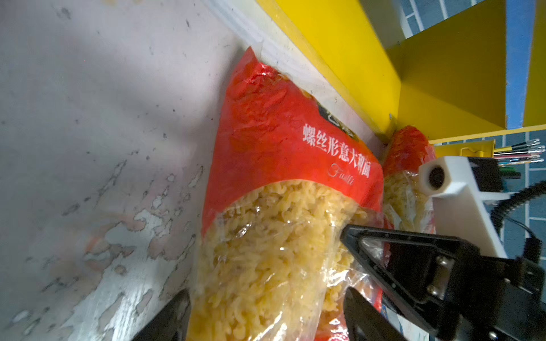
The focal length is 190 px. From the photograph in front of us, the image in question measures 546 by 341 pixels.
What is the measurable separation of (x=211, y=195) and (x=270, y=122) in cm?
5.7

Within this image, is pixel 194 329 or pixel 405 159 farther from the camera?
pixel 405 159

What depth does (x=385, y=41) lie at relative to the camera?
0.298 metres

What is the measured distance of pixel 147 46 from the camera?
0.112 m

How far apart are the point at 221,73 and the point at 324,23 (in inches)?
5.50

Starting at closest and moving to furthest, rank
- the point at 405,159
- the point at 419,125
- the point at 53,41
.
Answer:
the point at 53,41 < the point at 405,159 < the point at 419,125

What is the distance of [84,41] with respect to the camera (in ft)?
0.315

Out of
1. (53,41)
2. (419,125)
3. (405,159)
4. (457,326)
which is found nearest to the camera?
(53,41)

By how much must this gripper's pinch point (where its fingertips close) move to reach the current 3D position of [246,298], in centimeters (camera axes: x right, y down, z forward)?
(-1.0, 0.5, 0.9)

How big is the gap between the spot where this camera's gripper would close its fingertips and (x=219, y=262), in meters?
0.032

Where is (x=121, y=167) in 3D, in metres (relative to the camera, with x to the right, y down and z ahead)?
(-0.080, -0.010, 0.106)

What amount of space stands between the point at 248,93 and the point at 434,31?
15.50 inches

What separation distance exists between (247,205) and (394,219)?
19.8 centimetres

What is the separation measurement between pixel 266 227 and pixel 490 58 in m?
0.377

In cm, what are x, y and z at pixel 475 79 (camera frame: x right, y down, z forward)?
(28.8, -13.8, 26.4)

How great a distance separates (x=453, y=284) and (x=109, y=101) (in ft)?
0.721

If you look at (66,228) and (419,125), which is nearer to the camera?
(66,228)

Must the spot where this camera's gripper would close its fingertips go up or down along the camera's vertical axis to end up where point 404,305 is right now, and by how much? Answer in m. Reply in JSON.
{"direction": "down", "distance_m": 0.020}

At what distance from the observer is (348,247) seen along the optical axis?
5.50 inches

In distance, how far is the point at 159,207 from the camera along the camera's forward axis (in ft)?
0.386

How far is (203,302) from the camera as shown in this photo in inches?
4.15

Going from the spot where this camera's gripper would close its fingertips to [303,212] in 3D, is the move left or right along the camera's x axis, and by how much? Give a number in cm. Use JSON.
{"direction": "right", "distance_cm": 2.5}

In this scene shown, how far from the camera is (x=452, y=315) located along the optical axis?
0.112 meters

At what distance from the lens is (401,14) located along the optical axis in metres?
0.342

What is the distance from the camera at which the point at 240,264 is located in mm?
108

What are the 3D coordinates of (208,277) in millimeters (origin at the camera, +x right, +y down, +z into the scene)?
(-32, 48, 109)

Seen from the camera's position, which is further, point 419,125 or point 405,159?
point 419,125
